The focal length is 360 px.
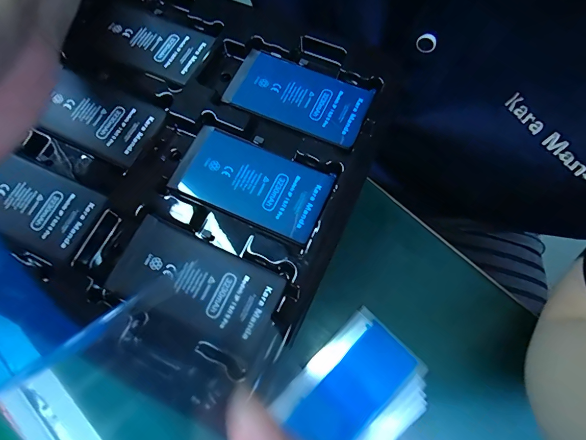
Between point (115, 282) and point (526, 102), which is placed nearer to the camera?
point (115, 282)

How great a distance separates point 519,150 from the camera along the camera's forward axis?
0.711ft

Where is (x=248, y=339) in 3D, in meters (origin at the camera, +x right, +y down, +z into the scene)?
(-0.022, 0.058, 0.175)

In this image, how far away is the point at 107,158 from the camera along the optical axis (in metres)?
0.208

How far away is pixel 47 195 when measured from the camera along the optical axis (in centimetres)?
20.2

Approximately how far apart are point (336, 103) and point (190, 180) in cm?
9.9

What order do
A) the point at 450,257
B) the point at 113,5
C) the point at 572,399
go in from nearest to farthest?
the point at 572,399
the point at 113,5
the point at 450,257

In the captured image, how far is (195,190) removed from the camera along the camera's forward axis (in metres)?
0.203

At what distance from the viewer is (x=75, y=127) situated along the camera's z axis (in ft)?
0.704

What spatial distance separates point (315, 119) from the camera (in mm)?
217

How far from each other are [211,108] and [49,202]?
0.341 feet

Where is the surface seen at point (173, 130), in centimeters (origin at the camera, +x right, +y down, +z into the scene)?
(-7.2, -5.4, 21.8)

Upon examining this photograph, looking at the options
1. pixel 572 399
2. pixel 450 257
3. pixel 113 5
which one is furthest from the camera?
pixel 450 257

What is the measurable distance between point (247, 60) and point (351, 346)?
222 mm

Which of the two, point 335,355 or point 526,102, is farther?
point 335,355

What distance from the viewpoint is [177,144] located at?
21.7 centimetres

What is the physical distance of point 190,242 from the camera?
0.632 ft

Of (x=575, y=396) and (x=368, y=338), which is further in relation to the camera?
(x=368, y=338)

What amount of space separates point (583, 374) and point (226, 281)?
18.9 centimetres

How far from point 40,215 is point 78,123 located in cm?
5.9

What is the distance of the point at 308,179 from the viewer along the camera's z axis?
203 millimetres

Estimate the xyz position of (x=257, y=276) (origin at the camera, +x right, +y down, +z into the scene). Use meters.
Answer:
(-0.018, 0.029, 0.186)
